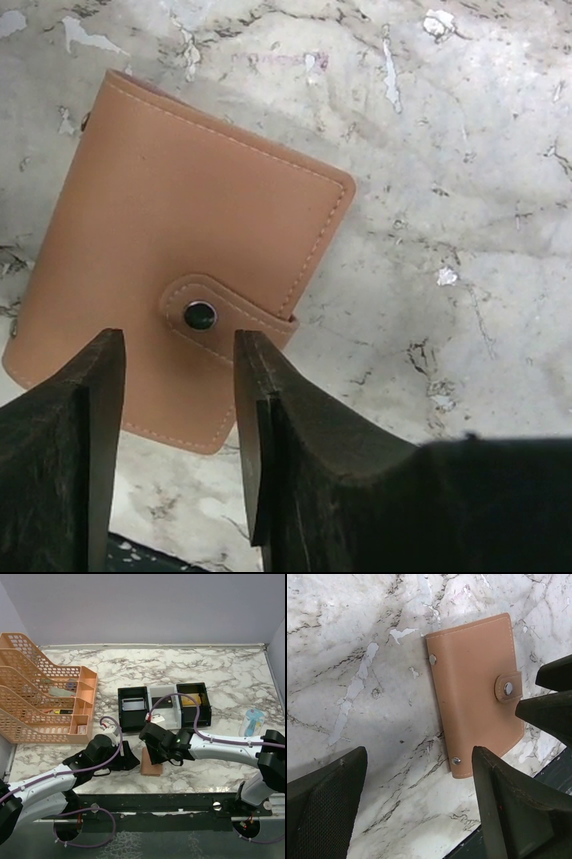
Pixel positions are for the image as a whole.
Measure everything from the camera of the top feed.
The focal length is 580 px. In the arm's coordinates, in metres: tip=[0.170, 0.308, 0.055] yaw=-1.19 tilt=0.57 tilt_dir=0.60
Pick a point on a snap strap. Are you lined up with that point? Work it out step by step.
Snap strap: pixel (206, 312)
Going straight down, the gripper lands at: (196, 302)
Gap right in the image ≈ 0.003 m
Gap up in the image ≈ -0.003 m
Image right, in the arm's axes = (cos(yaw), sin(yaw)) = (cos(-1.19), sin(-1.19)) = (0.372, -0.928)
Image up, in the arm's axes = (-sin(yaw), cos(yaw)) = (0.928, 0.372)
Move = gap right * image right + gap up * image up = 0.003 * (0.372, -0.928) + (-0.003) * (0.928, 0.372) = (-0.002, -0.004) m
New position = tip + move = (0.170, 0.308) + (-0.002, -0.004) = (0.168, 0.304) m
Distance to move = sqrt((-0.002)^2 + (-0.004)^2) = 0.004 m
Lined up (within 0.02 m)? 0.004 < 0.02, so yes
